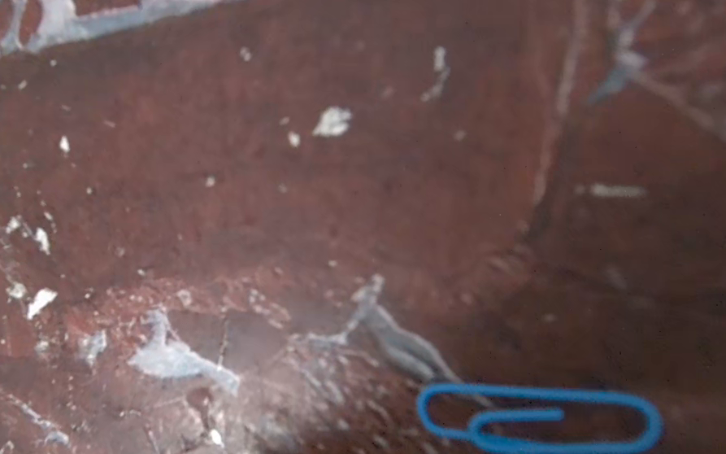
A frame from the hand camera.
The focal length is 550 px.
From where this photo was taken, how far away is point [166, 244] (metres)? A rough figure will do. It's about 0.10 metres away.
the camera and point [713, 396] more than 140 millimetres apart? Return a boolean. false
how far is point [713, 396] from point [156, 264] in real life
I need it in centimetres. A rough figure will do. I'd say 8 centimetres.
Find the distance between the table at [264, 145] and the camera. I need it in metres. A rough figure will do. About 0.09 metres from the camera.
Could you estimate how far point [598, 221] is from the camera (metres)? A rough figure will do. Roughly 0.08 metres.
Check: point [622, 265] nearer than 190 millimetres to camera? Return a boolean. true
